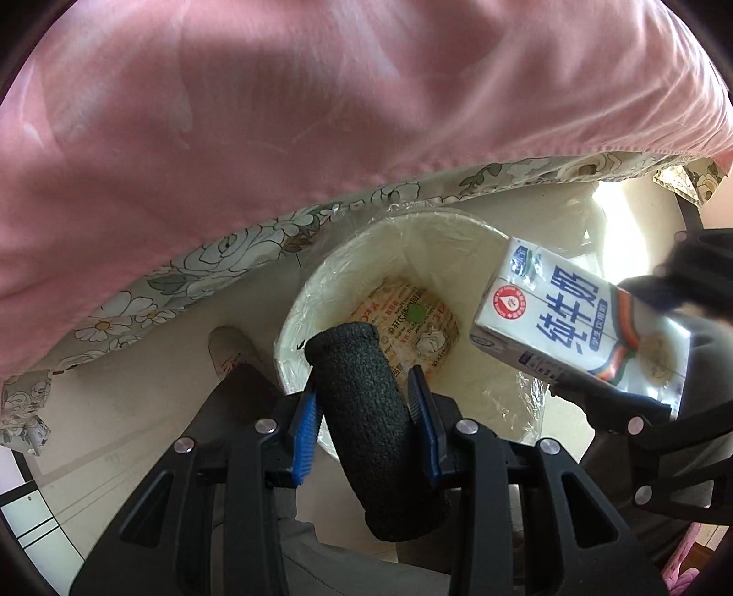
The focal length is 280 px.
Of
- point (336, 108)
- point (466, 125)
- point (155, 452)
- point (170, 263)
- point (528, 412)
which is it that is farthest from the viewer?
point (155, 452)

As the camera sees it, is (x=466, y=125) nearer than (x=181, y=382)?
Yes

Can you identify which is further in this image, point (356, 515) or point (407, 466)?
point (356, 515)

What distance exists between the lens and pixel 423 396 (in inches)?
3.81

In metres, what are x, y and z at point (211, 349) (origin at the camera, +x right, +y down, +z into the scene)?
(-0.295, 0.084, 0.462)

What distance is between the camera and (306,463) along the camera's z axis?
7.3cm

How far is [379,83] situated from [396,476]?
0.117 metres

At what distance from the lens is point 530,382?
0.226 m

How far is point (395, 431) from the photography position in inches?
3.43

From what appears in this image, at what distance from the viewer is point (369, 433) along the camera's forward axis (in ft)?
0.282

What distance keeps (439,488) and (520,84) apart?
5.33 inches

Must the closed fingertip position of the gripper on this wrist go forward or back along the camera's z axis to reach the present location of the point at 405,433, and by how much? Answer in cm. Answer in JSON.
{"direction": "back", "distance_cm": 4.3}

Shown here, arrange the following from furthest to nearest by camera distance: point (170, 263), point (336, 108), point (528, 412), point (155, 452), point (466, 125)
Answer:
1. point (155, 452)
2. point (528, 412)
3. point (170, 263)
4. point (466, 125)
5. point (336, 108)

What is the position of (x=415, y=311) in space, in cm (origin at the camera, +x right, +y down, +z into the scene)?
(8.2, 1.3, 49.3)

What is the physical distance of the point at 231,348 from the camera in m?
0.455

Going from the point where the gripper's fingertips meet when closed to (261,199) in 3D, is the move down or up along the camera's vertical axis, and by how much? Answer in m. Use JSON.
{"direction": "up", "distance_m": 0.075}

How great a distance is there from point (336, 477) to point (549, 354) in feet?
1.800

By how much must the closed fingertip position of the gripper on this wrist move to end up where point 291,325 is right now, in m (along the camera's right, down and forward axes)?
(-0.062, -0.018, 0.085)

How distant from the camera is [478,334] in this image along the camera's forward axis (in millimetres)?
109

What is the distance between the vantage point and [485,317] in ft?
0.344

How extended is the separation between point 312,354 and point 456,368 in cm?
35.9

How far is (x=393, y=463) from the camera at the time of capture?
0.265 ft

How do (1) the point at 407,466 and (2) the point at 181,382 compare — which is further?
(2) the point at 181,382

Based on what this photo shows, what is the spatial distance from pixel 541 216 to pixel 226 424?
0.699 meters

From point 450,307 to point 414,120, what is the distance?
410mm

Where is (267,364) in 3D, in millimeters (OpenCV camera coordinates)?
(-184, 108, 476)

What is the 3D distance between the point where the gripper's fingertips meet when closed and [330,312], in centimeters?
18.5
